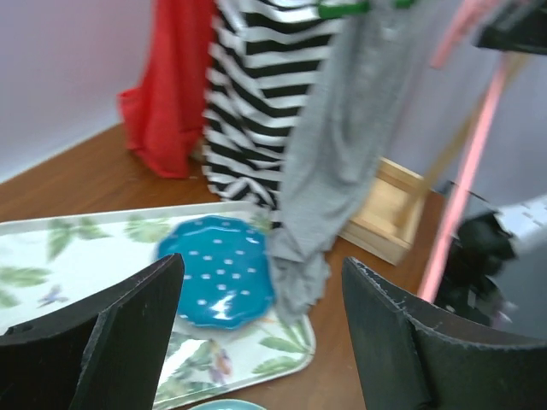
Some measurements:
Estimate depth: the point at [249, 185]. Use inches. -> 23 inches
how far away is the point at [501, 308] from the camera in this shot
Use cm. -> 60 centimeters
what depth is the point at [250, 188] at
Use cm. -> 60 centimeters
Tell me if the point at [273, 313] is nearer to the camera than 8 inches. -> No
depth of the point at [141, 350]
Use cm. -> 10 centimeters
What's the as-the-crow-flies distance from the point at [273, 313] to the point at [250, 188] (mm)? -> 219 millimeters
